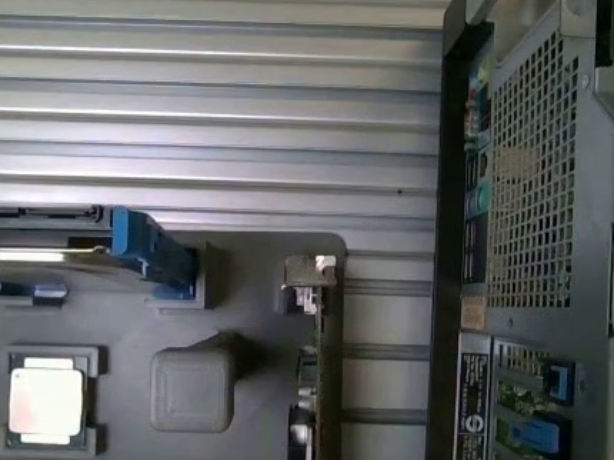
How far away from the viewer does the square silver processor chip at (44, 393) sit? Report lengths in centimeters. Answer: It's 32.3 centimeters away.
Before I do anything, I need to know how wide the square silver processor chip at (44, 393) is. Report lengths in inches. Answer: Best guess: 1.7 inches.
